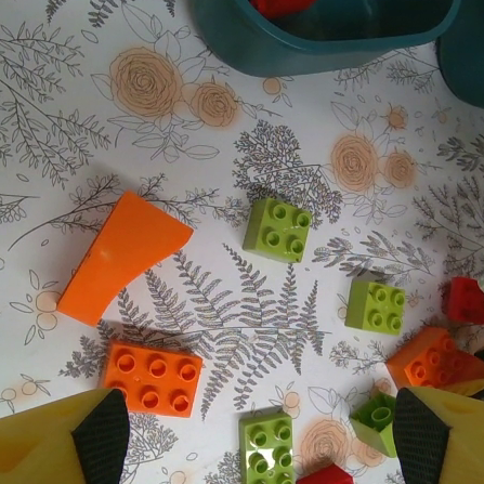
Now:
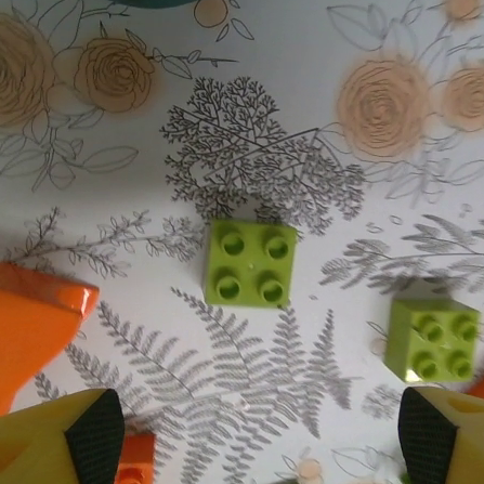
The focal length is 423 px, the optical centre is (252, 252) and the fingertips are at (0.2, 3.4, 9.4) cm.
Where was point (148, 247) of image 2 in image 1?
[214, 212]
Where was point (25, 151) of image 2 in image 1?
[152, 133]
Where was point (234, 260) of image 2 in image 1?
[276, 224]
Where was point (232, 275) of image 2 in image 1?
[276, 231]
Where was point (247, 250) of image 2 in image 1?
[286, 218]
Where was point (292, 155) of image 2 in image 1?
[305, 176]
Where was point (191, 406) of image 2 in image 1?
[221, 333]
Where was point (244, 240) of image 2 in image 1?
[286, 211]
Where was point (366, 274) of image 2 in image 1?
[339, 261]
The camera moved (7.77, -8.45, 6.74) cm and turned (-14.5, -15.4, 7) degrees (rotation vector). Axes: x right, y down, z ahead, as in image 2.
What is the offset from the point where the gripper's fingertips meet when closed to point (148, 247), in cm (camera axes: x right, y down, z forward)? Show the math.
Same point in image 1: (214, 212)
Lens distortion: small
With the camera's turn undone = (214, 212) rotated by (14.5, 15.4, -7) degrees = (318, 96)
Parallax in x = 318 - 148 = 170 px
Pixels from centre = 318 - 252 = 66 px
Depth = (focal length * move right - pixels from centre * move ahead) / parallax = (423 * 7.77 - 66 * 6.74) / 170 = (3286.71 - 444.84) / 170 = 2841.87 / 170 = 16.7 cm
Right of the camera = (x - centre x) * depth / focal length = (148 - 252) * 16.7 / 423 = -4.1 cm
Down from the camera = (y - centre y) * depth / focal length = (247 - 252) * 16.7 / 423 = -0.2 cm
From the fingertips = (right, down, depth) - fingertips = (-4.1, -0.2, 16.7) - (0.2, 3.4, 9.4) = (-4.3, -3.6, 7.3) cm
Between the fingers? no
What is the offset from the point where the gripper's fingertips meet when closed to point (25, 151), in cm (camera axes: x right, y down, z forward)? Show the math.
Same point in image 1: (152, 133)
Lens distortion: small
With the camera's turn undone = (152, 133) rotated by (14.5, 15.4, -7) degrees = (242, 19)
Parallax in x = 242 - 25 = 217 px
Pixels from centre = 242 - 252 = -10 px
Depth = (focal length * move right - pixels from centre * move ahead) / parallax = (423 * 7.77 - (-10) * 6.74) / 217 = (3286.71 - (-67.4)) / 217 = 3354.11 / 217 = 15.5 cm
Right of the camera = (x - centre x) * depth / focal length = (25 - 252) * 15.5 / 423 = -8.3 cm
Down from the camera = (y - centre y) * depth / focal length = (151 - 252) * 15.5 / 423 = -3.7 cm
From the fingertips = (right, down, depth) - fingertips = (-8.3, -3.7, 15.5) - (0.2, 3.4, 9.4) = (-8.5, -7.1, 6.1) cm
Between the fingers? no
